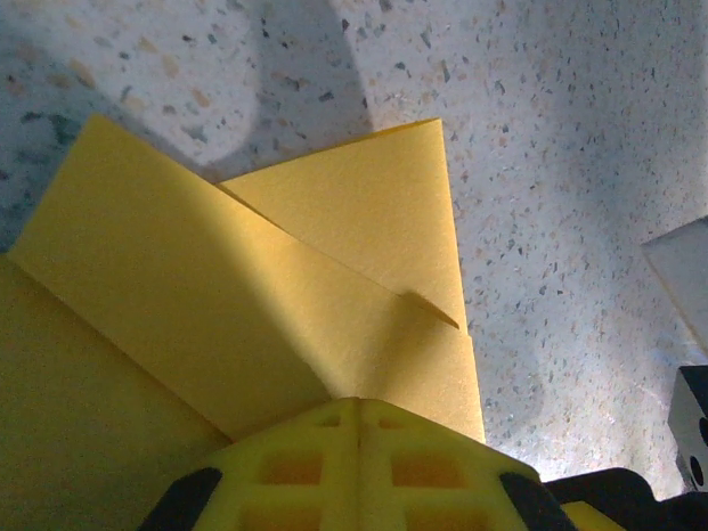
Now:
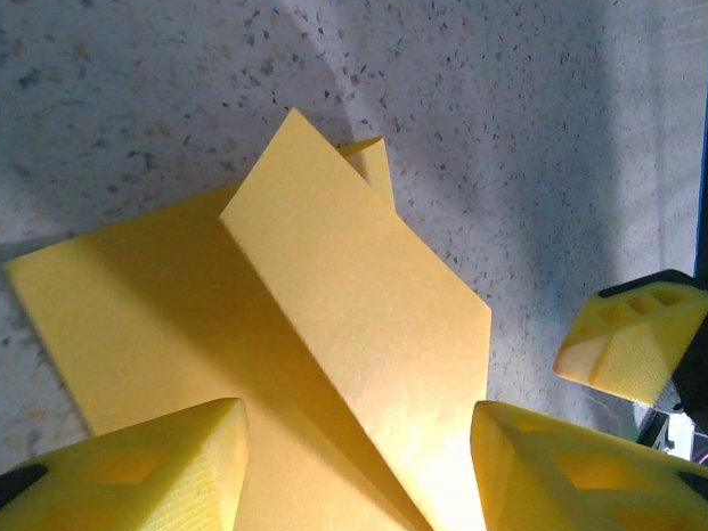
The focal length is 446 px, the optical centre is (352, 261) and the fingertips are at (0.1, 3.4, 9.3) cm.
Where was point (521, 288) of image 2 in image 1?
[597, 280]
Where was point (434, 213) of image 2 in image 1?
[495, 191]
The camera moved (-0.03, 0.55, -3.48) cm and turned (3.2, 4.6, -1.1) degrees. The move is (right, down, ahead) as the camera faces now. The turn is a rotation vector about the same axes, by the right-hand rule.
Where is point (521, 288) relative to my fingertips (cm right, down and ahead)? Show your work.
Match in image 1: (597, 280)
Lens distortion: small
With the camera's turn undone = (597, 280) rotated by (-3.2, -4.6, 1.1) degrees = (553, 308)
Disparity in x = 553 - 521 = 32 px
Pixels from centre = 553 - 352 = 201 px
Depth = (focal length × move right - pixels from centre × move ahead) / disparity = (446 × (-0.03) - 201 × (-3.48)) / 32 = (-13.38 - (-699.48)) / 32 = 686.1 / 32 = 21.4 cm
Right of the camera = (x - centre x) × depth / focal length = (521 - 352) × 21.4 / 446 = 8.1 cm
Down from the camera = (y - centre y) × depth / focal length = (288 - 261) × 21.4 / 446 = 1.3 cm
From the fingertips = (right, down, depth) - fingertips = (8.1, 1.3, 21.4) - (0.1, 3.4, 9.3) = (8.0, -2.1, 12.1) cm
Between the fingers? no
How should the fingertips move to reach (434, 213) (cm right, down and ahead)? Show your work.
Match in image 1: (495, 191)
Lens distortion: small
With the camera's turn undone = (495, 191) rotated by (-3.2, -4.6, 1.1) degrees = (457, 220)
Disparity in x = 457 - 434 = 23 px
Pixels from centre = 457 - 352 = 105 px
Depth = (focal length × move right - pixels from centre × move ahead) / disparity = (446 × (-0.03) - 105 × (-3.48)) / 23 = (-13.38 - (-365.4)) / 23 = 352.02 / 23 = 15.3 cm
Right of the camera = (x - centre x) × depth / focal length = (434 - 352) × 15.3 / 446 = 2.8 cm
Down from the camera = (y - centre y) × depth / focal length = (213 - 261) × 15.3 / 446 = -1.6 cm
From the fingertips = (right, down, depth) - fingertips = (2.8, -1.6, 15.3) - (0.1, 3.4, 9.3) = (2.7, -5.0, 6.0) cm
Between the fingers? no
